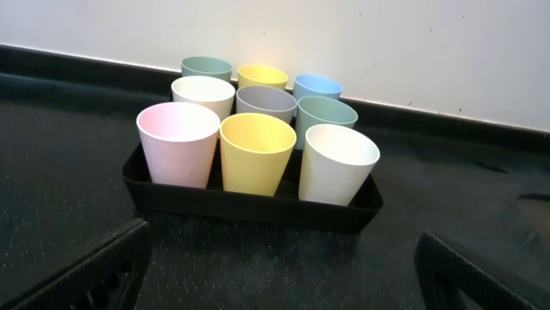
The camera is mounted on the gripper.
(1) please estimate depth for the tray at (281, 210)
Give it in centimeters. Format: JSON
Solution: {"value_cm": 27.7}
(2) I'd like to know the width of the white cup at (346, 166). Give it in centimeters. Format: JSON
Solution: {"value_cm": 6.5}
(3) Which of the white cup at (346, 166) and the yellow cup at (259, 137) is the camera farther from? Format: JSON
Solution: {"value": "yellow cup"}
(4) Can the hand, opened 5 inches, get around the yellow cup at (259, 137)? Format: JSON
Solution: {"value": true}
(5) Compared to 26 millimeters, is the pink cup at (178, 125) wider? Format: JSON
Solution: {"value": true}
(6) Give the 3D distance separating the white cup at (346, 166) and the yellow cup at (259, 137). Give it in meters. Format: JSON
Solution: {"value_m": 0.101}
